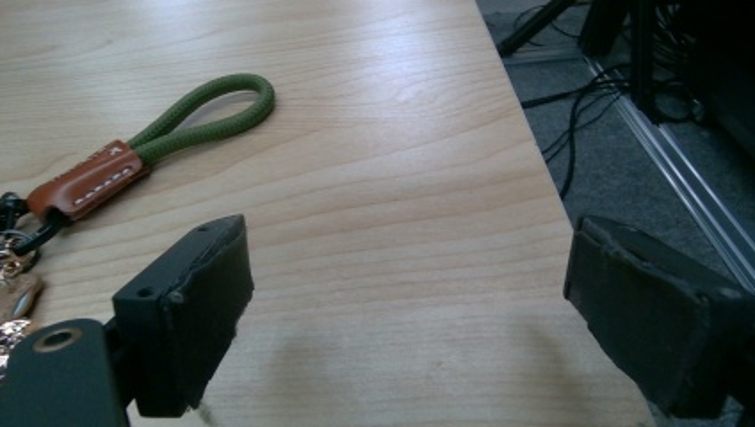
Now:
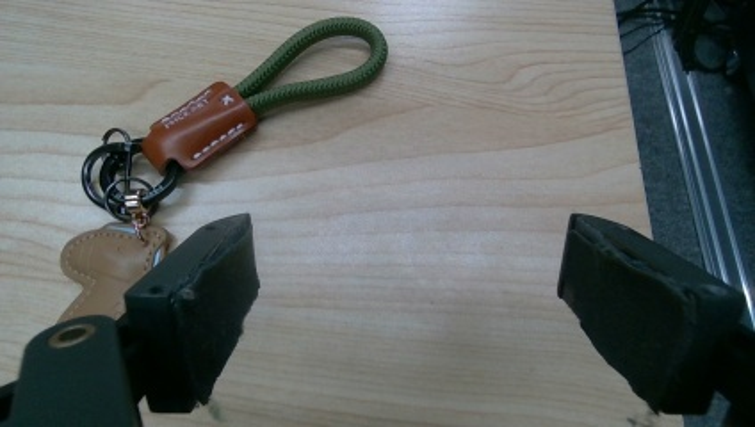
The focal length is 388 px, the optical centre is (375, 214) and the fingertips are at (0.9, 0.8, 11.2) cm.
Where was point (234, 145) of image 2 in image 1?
[122, 191]
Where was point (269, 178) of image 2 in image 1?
[157, 215]
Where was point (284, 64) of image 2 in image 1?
[176, 120]
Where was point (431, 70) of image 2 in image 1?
[319, 103]
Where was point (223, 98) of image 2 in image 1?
[111, 150]
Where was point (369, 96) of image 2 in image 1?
[259, 133]
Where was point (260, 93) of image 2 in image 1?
[149, 142]
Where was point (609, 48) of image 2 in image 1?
[489, 59]
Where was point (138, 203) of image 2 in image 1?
[9, 251]
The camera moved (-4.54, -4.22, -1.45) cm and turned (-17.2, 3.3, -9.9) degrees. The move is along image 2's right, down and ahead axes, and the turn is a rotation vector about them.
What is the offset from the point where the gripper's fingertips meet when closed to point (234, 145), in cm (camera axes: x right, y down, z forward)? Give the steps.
Match in image 1: (122, 191)
Lens distortion: small
Without the rotation = (122, 191) rotated by (17.2, -3.3, 9.9) degrees = (84, 12)
Shift in x = 84 - 234 = -150 px
Pixels from centre = 84 - 375 = -291 px
Depth = (focal length * move right - pixels from centre * move ahead) / shift = (388 * (-4.54) - (-291) * (-1.45)) / (-150) = (-1761.52 - 421.95) / (-150) = -2183.47 / (-150) = 14.6 cm
Right of the camera = (x - centre x) * depth / focal length = (234 - 375) * 14.6 / 388 = -5.3 cm
Down from the camera = (y - centre y) * depth / focal length = (145 - 214) * 14.6 / 388 = -2.6 cm
From the fingertips = (right, down, depth) - fingertips = (-5.3, -2.6, 14.6) - (0.9, 0.8, 11.2) = (-6.2, -3.4, 3.4) cm
Between the fingers? no
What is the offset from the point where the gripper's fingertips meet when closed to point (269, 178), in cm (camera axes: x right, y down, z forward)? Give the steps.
Match in image 1: (157, 215)
Lens distortion: small
Without the rotation = (157, 215) rotated by (17.2, -3.3, 9.9) degrees = (126, 49)
Shift in x = 126 - 269 = -143 px
Pixels from centre = 126 - 375 = -249 px
Depth = (focal length * move right - pixels from centre * move ahead) / shift = (388 * (-4.54) - (-249) * (-1.45)) / (-143) = (-1761.52 - 361.05) / (-143) = -2122.57 / (-143) = 14.8 cm
Right of the camera = (x - centre x) * depth / focal length = (269 - 375) * 14.8 / 388 = -4.0 cm
Down from the camera = (y - centre y) * depth / focal length = (178 - 214) * 14.8 / 388 = -1.4 cm
From the fingertips = (right, down, depth) - fingertips = (-4.0, -1.4, 14.8) - (0.9, 0.8, 11.2) = (-4.9, -2.2, 3.6) cm
Between the fingers? no
